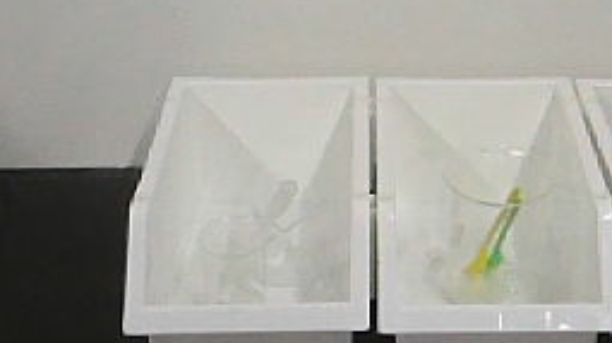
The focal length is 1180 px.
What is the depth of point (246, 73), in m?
0.983
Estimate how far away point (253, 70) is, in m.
0.983
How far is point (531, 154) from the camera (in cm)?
93.9
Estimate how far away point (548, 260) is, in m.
0.880
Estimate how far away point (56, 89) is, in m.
0.986
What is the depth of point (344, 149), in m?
0.943
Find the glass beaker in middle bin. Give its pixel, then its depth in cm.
(490, 207), 94.3 cm
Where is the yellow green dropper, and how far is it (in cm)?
(488, 260), 86.0 cm
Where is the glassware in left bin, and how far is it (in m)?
(260, 257), 0.880 m
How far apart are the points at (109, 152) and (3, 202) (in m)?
0.095
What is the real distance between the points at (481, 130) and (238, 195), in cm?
20.4
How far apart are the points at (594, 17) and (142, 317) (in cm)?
44.0
